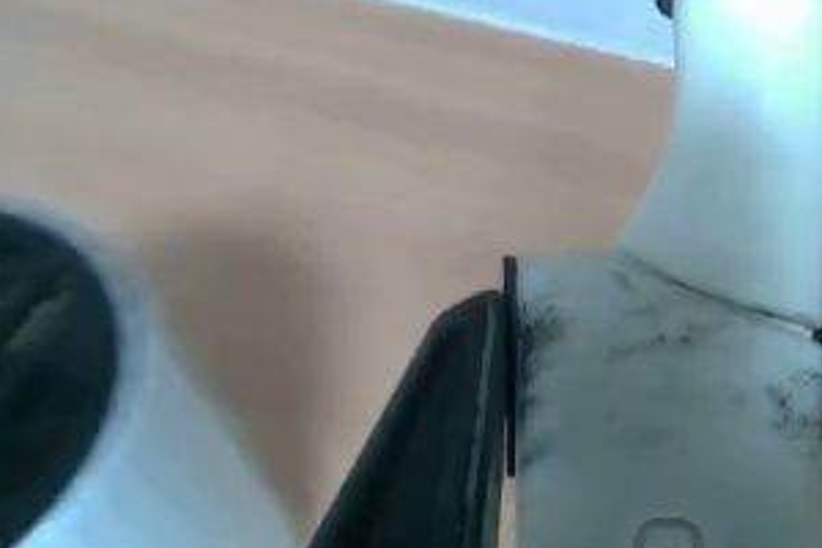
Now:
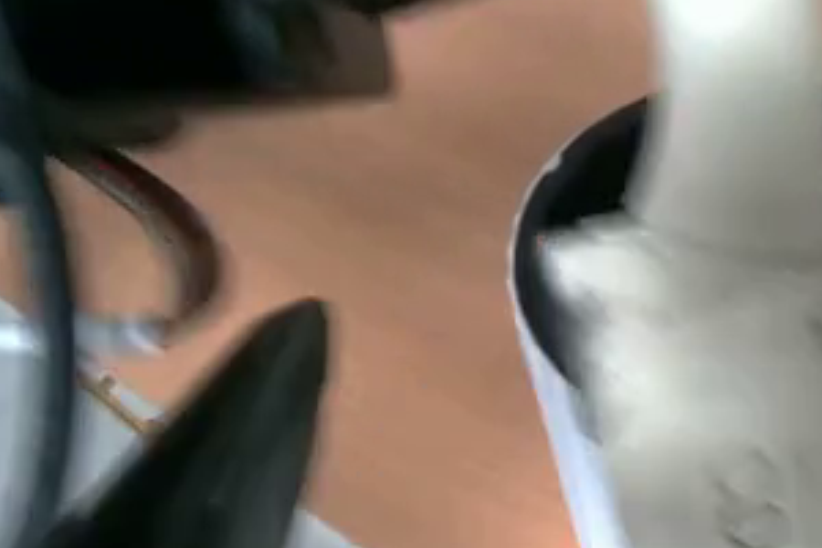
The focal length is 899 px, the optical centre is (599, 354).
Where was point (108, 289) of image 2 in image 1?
out of view
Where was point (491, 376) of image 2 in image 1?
out of view
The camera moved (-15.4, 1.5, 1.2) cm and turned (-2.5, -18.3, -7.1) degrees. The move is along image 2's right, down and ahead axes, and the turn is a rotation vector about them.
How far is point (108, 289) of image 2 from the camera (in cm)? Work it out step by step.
In image 1: out of view, so can't triangulate
Depth by eye ≈ 57.9 cm
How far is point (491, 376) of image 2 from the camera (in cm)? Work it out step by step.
In image 1: out of view, so can't triangulate
Depth by eye ≈ 51.5 cm
